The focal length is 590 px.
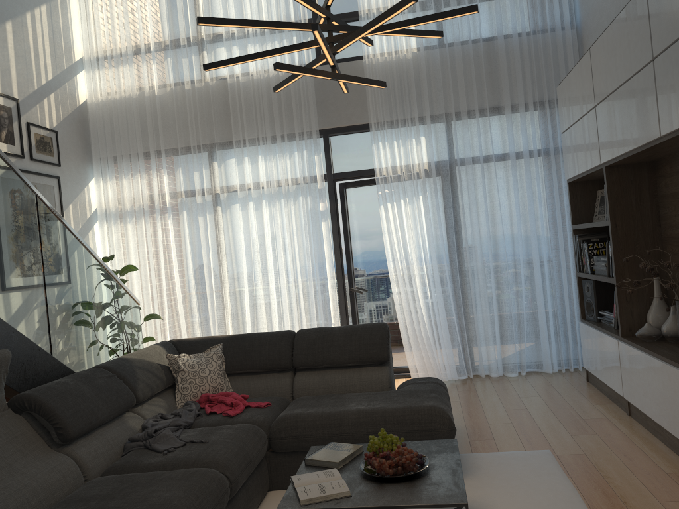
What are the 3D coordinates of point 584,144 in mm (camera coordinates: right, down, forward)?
(1779, -802, 4270)

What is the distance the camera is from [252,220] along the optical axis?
228 inches

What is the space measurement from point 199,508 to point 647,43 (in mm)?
3024

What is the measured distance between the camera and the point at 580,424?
3.85m

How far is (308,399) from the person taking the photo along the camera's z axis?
355cm

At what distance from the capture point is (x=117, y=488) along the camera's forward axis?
237 cm

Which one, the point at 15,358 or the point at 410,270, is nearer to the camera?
the point at 15,358

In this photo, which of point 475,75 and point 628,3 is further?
point 475,75

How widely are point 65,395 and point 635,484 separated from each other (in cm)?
280

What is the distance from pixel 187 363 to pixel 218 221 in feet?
7.50

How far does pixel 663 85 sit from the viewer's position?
2.86 metres

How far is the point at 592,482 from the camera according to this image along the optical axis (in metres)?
2.95

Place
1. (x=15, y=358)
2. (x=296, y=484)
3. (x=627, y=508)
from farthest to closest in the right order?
(x=15, y=358), (x=627, y=508), (x=296, y=484)

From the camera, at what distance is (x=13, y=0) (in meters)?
5.01

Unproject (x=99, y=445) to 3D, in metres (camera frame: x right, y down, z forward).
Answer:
(-1.15, 0.92, 2.82)

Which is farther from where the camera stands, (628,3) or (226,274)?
(226,274)

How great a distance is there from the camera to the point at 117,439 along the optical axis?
9.71 ft

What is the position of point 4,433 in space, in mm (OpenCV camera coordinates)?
(-1429, 763, 2511)

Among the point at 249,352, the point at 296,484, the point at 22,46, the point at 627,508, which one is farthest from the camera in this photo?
the point at 22,46

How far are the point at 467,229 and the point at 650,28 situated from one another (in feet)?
8.79

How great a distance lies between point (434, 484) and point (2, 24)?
16.2 ft

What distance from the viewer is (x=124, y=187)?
583cm

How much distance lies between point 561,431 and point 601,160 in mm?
1796
